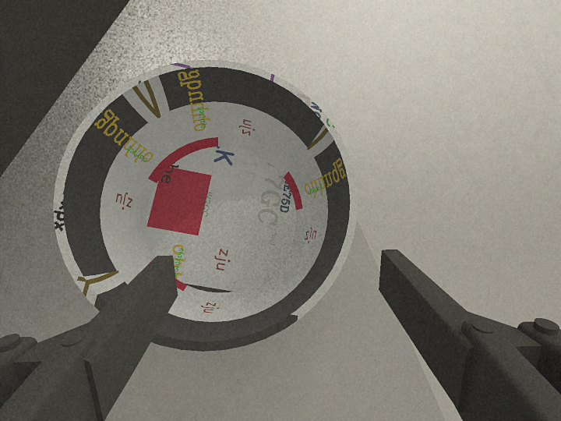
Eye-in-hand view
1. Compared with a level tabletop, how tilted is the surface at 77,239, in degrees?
86°
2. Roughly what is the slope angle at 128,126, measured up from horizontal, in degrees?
81°
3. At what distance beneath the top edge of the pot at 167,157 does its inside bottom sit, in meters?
0.077 m
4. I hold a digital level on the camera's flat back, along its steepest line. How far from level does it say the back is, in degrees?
13°
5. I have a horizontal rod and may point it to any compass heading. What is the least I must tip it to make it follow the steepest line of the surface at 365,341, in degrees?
0°
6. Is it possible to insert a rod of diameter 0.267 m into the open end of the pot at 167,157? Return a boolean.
false
